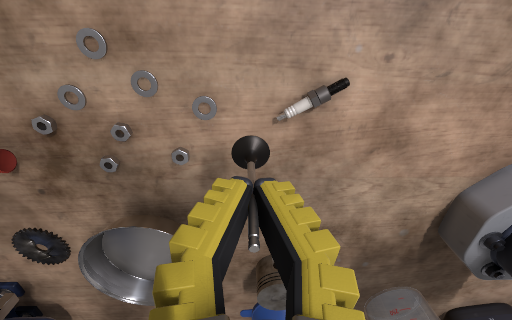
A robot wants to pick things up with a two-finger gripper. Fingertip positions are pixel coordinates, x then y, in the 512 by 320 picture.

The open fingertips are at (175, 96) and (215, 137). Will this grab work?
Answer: No

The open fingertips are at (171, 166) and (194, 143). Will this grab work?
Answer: Yes

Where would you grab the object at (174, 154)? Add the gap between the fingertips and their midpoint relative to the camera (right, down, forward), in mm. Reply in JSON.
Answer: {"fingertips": [[163, 146], [199, 162]], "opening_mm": 41, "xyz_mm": [-80, -6, 258]}

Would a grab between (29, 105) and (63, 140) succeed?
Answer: Yes

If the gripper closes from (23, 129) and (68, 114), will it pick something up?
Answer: Yes

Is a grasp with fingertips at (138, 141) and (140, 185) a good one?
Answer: No

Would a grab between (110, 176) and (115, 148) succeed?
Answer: Yes

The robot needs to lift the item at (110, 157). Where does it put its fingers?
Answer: [[94, 149], [128, 173]]

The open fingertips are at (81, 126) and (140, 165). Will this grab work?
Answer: No

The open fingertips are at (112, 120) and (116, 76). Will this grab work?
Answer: No

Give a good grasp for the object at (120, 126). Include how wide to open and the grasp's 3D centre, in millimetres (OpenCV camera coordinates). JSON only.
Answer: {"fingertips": [[106, 115], [139, 144]], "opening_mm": 41, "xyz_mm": [-135, -30, 242]}

